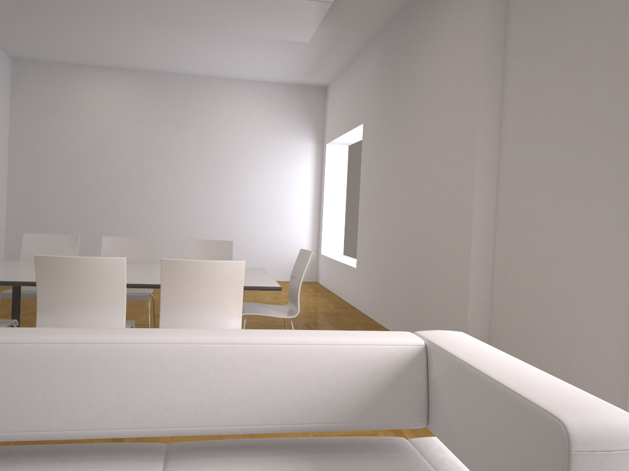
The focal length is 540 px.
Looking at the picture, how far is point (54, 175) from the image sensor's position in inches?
352

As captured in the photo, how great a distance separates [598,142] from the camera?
10.1 ft

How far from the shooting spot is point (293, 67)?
27.9ft

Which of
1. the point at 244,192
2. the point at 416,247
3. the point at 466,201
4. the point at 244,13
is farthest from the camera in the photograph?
the point at 244,192

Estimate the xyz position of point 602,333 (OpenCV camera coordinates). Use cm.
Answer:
(158, 60, 298)

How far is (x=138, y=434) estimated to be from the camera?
4.72 feet

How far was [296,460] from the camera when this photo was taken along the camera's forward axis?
1.52 meters

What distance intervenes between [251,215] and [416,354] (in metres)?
8.08

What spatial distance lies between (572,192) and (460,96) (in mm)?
1464

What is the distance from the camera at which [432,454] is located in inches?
65.1

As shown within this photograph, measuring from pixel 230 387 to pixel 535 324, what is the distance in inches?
106

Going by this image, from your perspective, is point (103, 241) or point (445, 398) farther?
point (103, 241)

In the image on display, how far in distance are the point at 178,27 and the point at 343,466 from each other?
5.93 meters

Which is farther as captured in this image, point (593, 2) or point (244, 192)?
point (244, 192)

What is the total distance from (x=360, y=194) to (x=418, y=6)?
2551 mm

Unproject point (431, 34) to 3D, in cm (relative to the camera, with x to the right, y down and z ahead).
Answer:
(109, -177, 507)

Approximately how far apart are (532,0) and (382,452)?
11.1ft

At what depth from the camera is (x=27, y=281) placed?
10.9 ft

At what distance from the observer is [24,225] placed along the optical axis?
8856 millimetres

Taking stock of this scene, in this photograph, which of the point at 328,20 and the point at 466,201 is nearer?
the point at 466,201

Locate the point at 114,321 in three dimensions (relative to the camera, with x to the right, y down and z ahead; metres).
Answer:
(-1.13, 0.55, 3.09)

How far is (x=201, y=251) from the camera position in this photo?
5096 mm

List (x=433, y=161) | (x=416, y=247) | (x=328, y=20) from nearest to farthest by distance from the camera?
(x=433, y=161) → (x=416, y=247) → (x=328, y=20)
